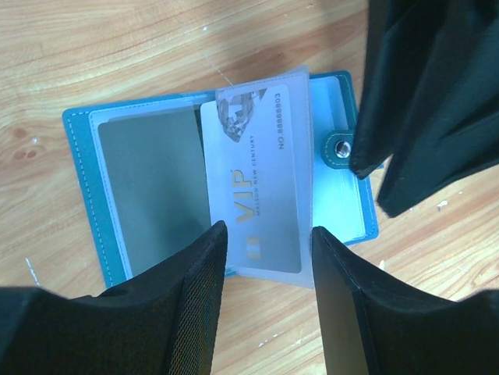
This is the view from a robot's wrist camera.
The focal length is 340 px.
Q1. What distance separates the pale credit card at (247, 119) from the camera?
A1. about 16.1 cm

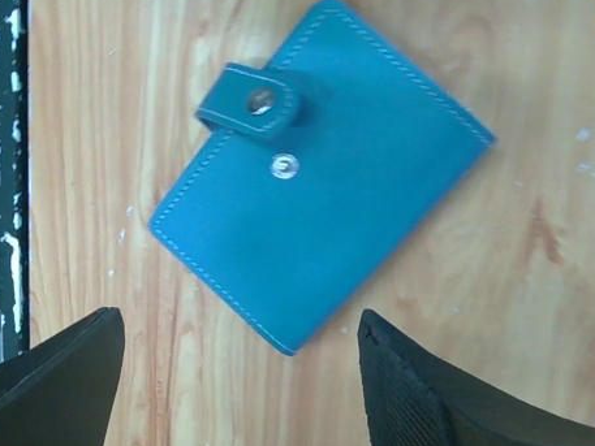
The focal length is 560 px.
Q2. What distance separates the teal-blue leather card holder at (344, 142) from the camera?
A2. about 18.6 cm

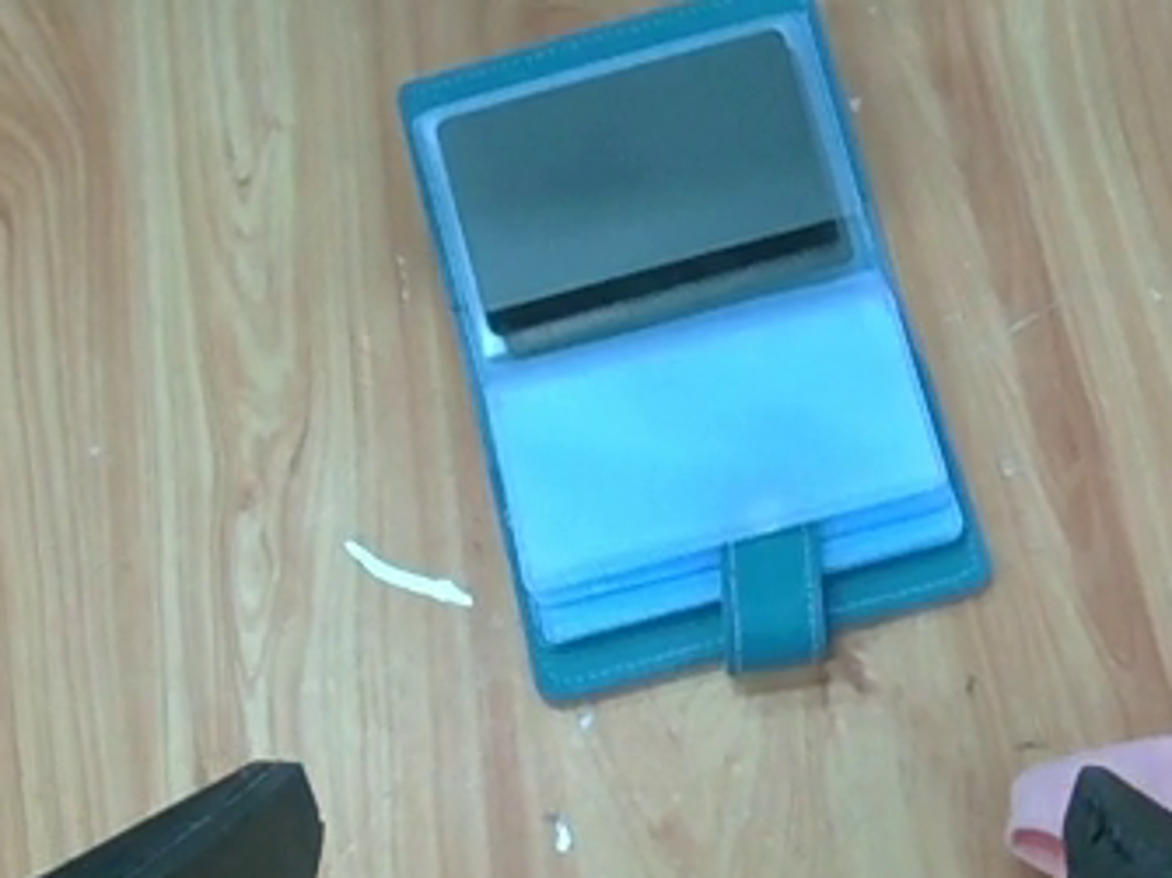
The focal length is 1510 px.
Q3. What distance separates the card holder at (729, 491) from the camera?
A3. about 33.0 cm

